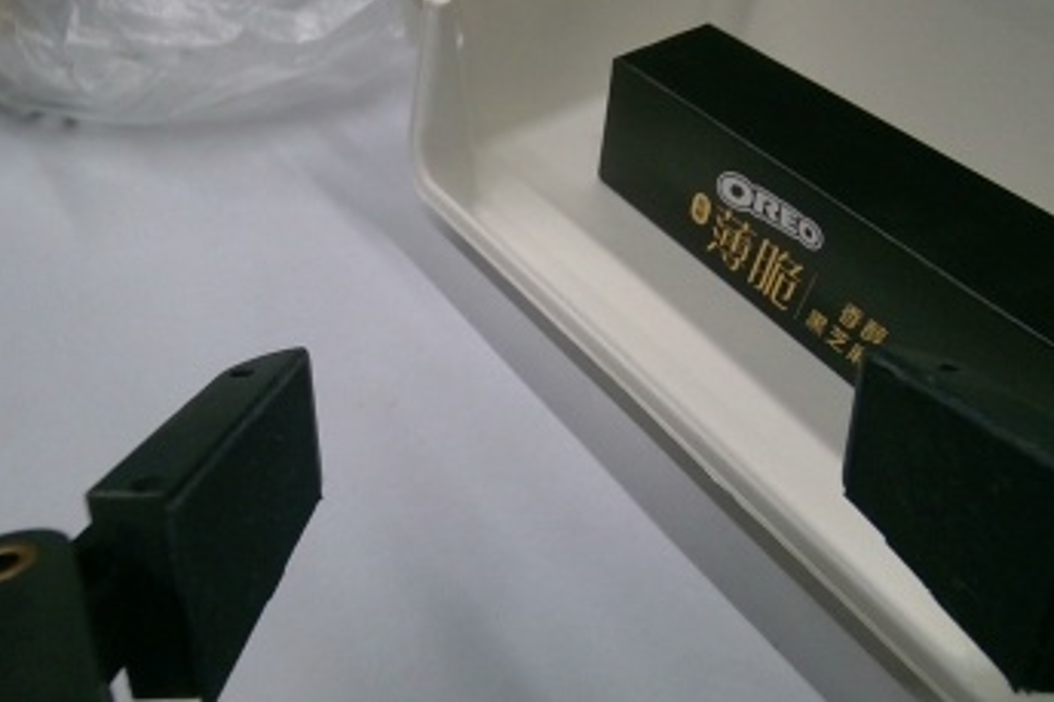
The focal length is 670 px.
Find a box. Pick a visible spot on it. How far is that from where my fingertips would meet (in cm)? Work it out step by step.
Where the fingertips would meet: at (575, 372), depth ≈ 11.2 cm
Box: at (871, 228), depth ≈ 18.4 cm
Ahead = object depth - fingertip depth = 18.4 - 11.2 = 7.2 cm
Right of the fingertips ≈ 8.8 cm
Down from the fingertips ≈ -3.6 cm
Distance = √(ahead² + right² + down²) = √(7.2² + 8.8² + (-3.6)²) = 11.9 cm
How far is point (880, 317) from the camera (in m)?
0.193
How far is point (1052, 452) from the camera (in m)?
0.065
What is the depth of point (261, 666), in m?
0.154
